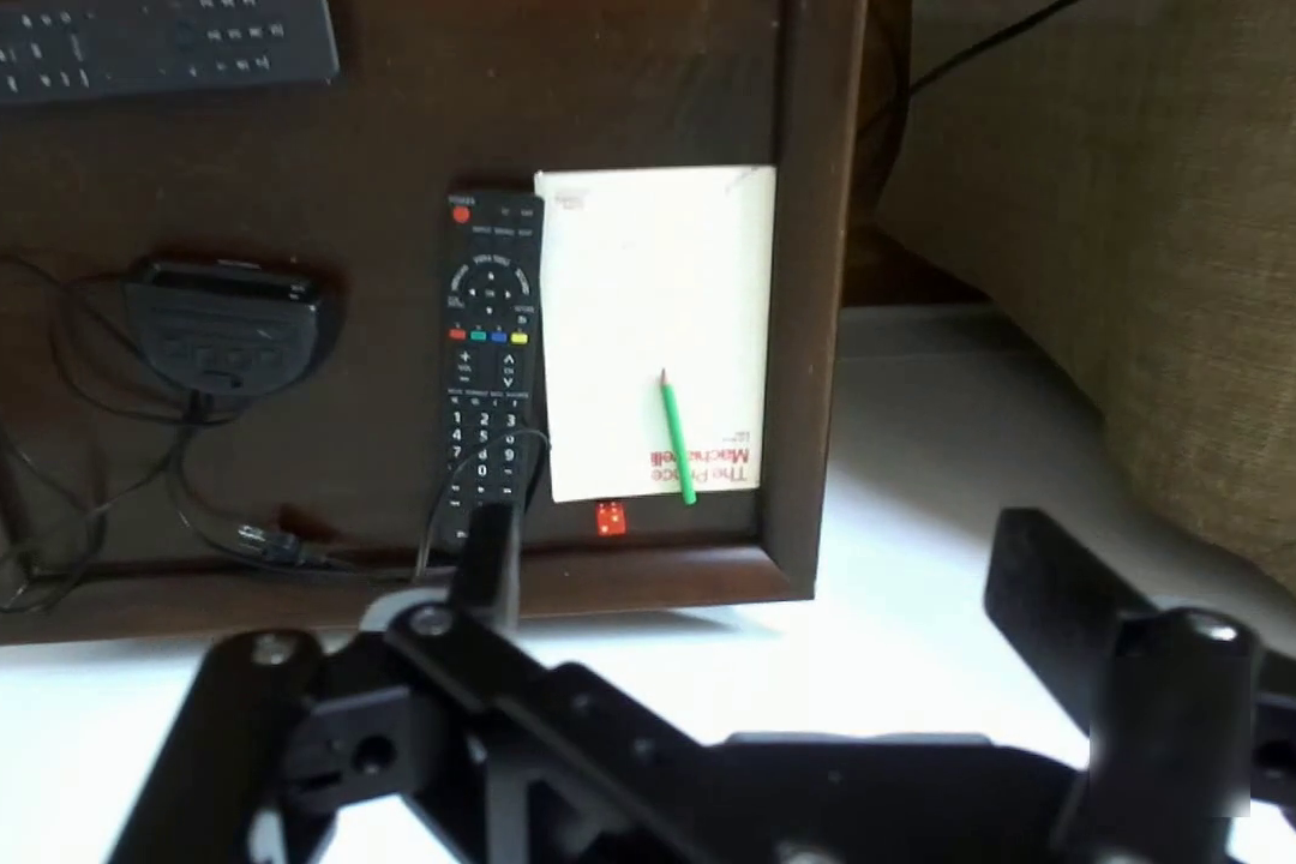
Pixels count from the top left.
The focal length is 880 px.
Query: To pick up the book, how wide is it across?
A. 1in
B. 5in
C. 2in
D. 11in
Result: B
Query: Depth to the black box, please.
A. 8in
B. 17in
C. 76in
D. 36in
Result: B
Query: For this image, determine the depth of the pencil.
A. 20in
B. 53in
C. 32in
D. 85in
Result: A
